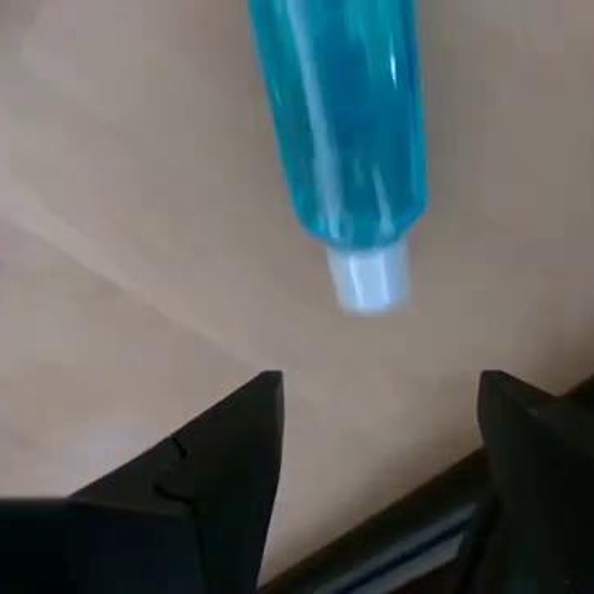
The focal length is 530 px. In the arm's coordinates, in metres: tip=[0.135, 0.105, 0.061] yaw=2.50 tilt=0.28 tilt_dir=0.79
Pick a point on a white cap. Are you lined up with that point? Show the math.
White cap: at (368, 271)
Where the gripper would land: (373, 241)
Offset right in the image: about -0.001 m
Offset up in the image: about -0.014 m
Image right, in the arm's axes = (cos(yaw), sin(yaw)) = (cos(2.50), sin(2.50)) = (-0.801, 0.598)
Image up, in the arm's axes = (-sin(yaw), cos(yaw)) = (-0.598, -0.801)
Move = offset right * image right + offset up * image up = -0.001 * (-0.801, 0.598) + (-0.014) * (-0.598, -0.801) = (0.009, 0.011) m
Target = tip + move = (0.135, 0.105) + (0.009, 0.011) = (0.144, 0.116) m
Length of the move = sqrt(0.009^2 + 0.011^2) = 0.014 m
Lined up (within 0.02 m)? 0.014 < 0.02, so yes
